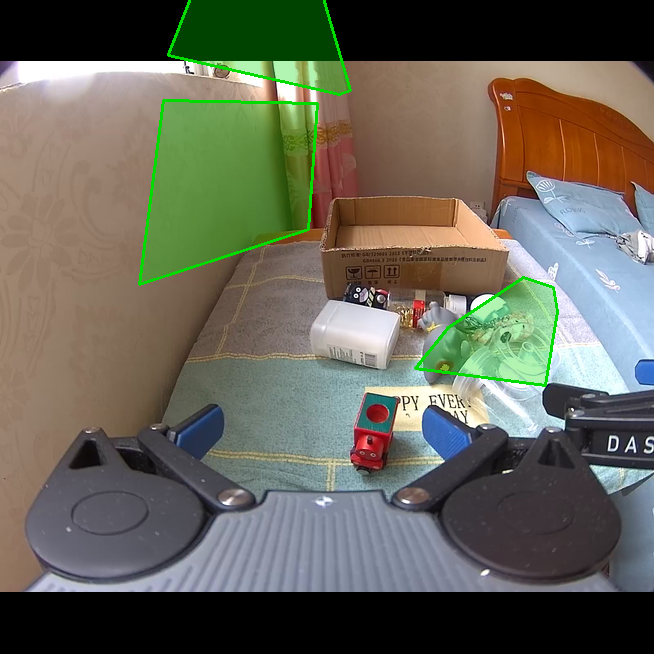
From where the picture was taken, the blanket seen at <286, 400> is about 0.297 m away.
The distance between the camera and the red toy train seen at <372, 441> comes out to 0.207 m.
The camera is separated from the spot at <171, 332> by 0.345 m.
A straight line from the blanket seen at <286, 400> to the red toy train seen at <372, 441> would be 0.116 m long.
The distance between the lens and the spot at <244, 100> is 0.503 m.
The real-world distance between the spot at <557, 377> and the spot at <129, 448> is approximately 0.383 m.
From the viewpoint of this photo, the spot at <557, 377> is 0.272 m away.
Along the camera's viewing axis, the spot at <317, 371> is 0.320 m out.
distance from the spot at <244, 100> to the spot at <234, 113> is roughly 0.080 m
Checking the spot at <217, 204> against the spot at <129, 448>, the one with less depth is the spot at <129, 448>.
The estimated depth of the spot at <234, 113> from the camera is 0.470 m.
